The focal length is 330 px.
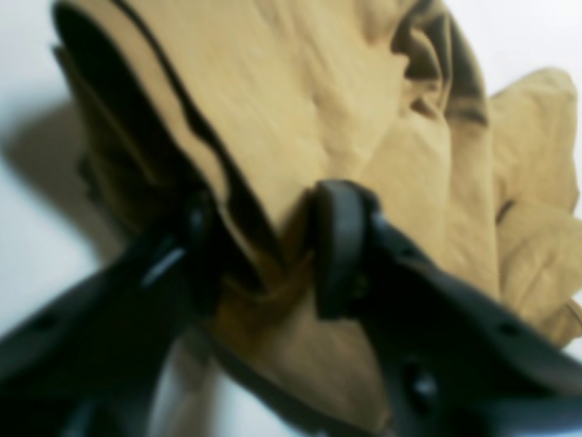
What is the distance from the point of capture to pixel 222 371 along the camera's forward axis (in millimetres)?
132

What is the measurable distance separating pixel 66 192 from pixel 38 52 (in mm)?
54

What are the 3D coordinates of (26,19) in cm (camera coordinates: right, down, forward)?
(-9.8, -7.4, 11.6)

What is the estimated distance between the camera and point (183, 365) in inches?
4.91

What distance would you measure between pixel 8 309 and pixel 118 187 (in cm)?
5.4

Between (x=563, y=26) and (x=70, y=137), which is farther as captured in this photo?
(x=563, y=26)

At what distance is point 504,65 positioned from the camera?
0.851 feet

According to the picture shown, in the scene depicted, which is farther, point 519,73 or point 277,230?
point 519,73

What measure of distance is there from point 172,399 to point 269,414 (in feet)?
0.139

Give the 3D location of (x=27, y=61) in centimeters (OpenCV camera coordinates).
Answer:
(-9.6, -5.7, 11.5)

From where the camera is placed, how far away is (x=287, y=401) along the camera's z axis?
142 mm

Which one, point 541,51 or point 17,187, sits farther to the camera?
point 541,51

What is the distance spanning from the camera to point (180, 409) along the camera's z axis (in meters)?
0.122

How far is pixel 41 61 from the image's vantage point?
0.384ft

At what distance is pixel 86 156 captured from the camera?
119 millimetres

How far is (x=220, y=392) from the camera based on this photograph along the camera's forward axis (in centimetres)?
13.0

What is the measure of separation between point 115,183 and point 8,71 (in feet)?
0.197
